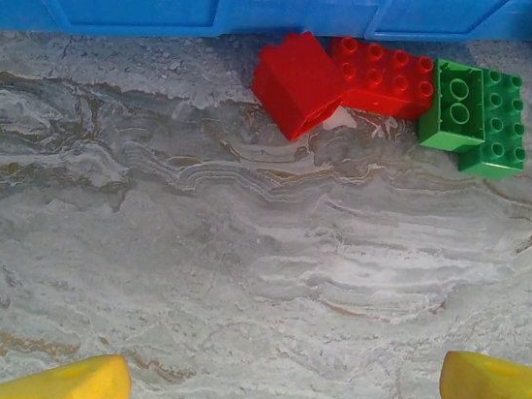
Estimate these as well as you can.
Suppose you stand behind the camera facing the same way. Which shoulder, right or left, is the green studded brick at pixel [453, 125] farther from?
left
Once the photo is flipped left to right, which side of the frame holds the green studded brick at pixel [453, 125], right or left?
left
